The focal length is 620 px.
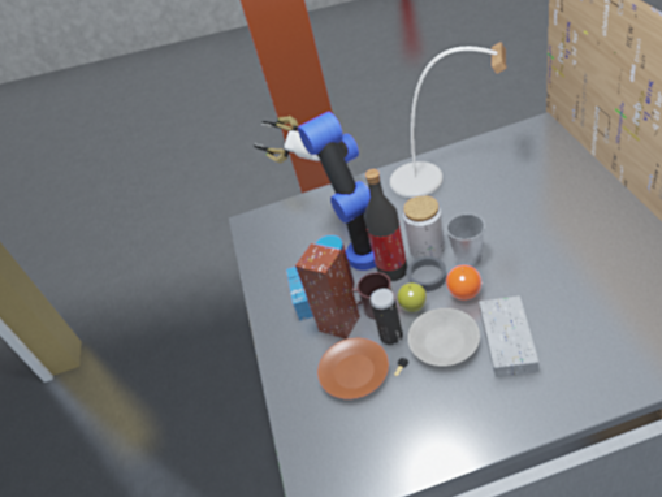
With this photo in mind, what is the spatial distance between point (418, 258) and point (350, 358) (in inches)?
12.52

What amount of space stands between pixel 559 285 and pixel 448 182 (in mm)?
467

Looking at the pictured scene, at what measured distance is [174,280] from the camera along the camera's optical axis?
265.8cm

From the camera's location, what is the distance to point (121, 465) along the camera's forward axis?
206.7cm

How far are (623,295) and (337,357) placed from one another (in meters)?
0.63

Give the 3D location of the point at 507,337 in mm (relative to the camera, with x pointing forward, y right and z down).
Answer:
(1268, 364, 183)

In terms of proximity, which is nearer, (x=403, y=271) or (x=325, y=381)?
(x=325, y=381)

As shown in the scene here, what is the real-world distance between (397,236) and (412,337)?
232 millimetres

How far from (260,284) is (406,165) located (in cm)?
54.6

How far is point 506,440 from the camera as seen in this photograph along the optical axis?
1.15 metres

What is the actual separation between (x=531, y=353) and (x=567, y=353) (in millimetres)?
86

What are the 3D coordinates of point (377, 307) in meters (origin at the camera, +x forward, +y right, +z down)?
(1.277, 0.097, 0.122)

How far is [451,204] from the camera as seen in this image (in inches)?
64.82

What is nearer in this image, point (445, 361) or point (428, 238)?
point (445, 361)

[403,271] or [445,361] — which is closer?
[445,361]

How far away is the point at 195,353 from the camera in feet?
7.69

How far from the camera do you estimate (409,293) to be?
1.38 meters

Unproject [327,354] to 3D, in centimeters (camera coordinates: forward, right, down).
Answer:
(136.2, -0.8, 23.1)

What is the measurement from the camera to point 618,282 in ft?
4.42

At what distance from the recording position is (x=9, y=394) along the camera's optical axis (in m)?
2.40

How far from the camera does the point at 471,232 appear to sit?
1.48 meters
